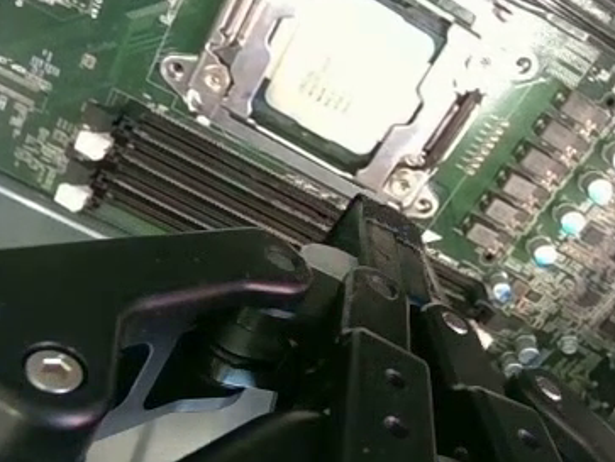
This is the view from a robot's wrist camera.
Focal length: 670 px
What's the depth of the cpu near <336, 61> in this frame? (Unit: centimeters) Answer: I'd say 20.9 cm.
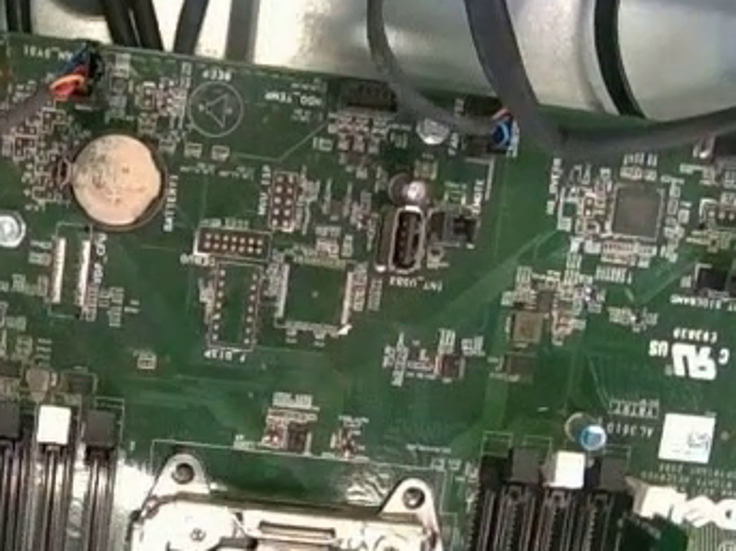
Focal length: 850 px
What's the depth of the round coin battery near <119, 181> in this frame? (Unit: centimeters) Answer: I'd say 18.6 cm.
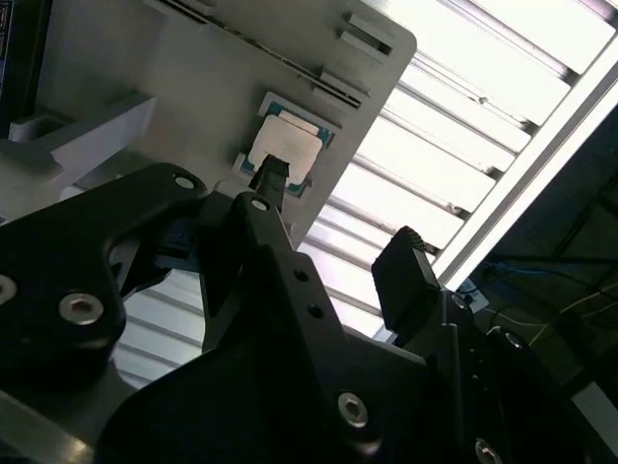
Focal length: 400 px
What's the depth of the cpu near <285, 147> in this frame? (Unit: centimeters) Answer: I'd say 27.8 cm.
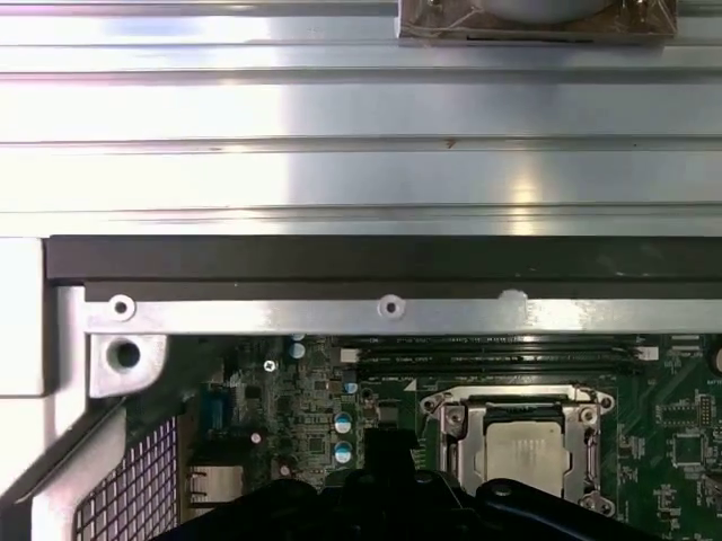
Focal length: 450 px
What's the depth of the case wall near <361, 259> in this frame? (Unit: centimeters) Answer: I'd say 8.4 cm.
